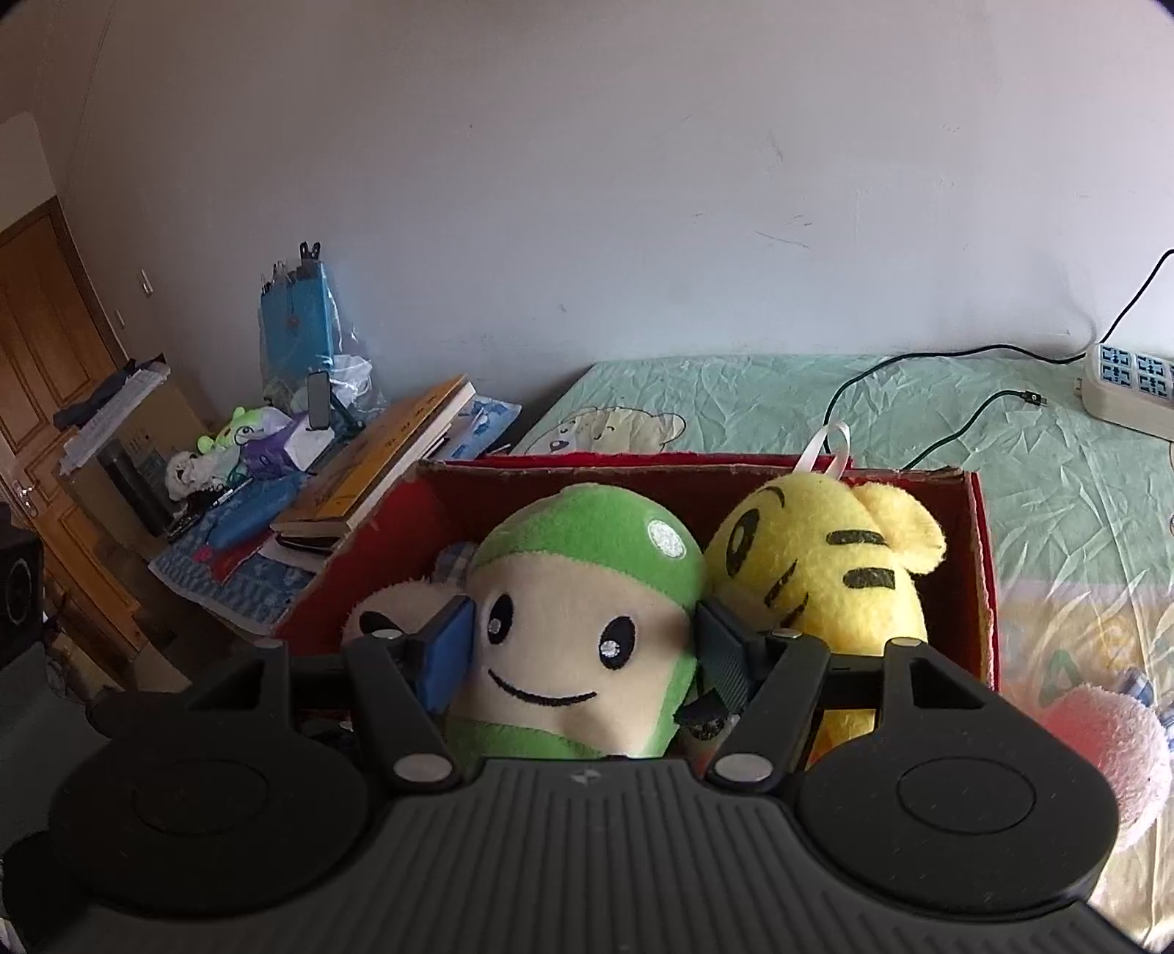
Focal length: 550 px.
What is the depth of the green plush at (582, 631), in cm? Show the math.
True size ≈ 5.3 cm
Opposite edges: (477, 615), (692, 649)
Size in pixels = √((692 - 477)² + (649 - 615)²) = 218 px
Depth = focal length × true size / size in pixels = 550 × 5.3 / 218 = 13.4 cm
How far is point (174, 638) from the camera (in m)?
1.043
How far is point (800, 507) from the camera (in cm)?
15.0
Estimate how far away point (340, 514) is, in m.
0.509
